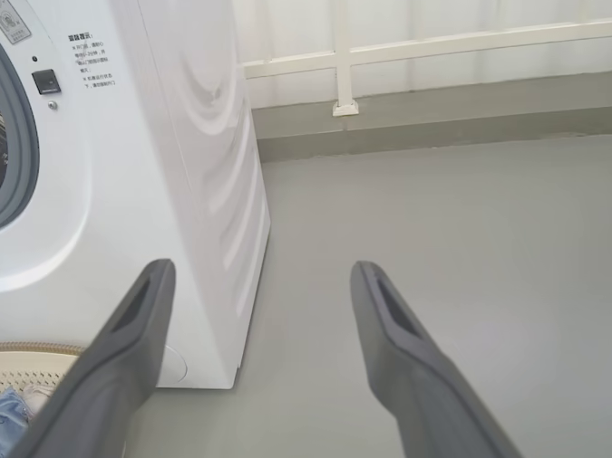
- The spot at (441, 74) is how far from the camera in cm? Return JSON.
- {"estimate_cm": 139.4}
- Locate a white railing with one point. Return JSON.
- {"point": [532, 34]}
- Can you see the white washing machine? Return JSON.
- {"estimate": true}
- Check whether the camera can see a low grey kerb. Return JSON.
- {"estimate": true}
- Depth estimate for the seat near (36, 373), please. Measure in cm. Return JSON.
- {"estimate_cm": null}
